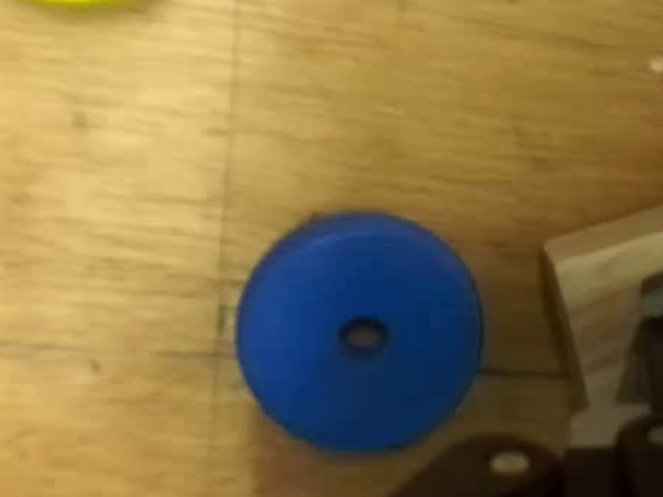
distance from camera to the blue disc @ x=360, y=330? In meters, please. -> 0.169 meters.
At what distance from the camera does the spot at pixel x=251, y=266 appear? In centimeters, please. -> 17.1 centimeters.
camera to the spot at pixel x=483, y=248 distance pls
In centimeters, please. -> 16.9 centimeters.
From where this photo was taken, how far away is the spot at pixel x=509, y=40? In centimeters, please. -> 16.0 centimeters.
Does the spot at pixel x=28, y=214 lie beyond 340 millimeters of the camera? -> No.
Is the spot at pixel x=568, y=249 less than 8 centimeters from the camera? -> No.
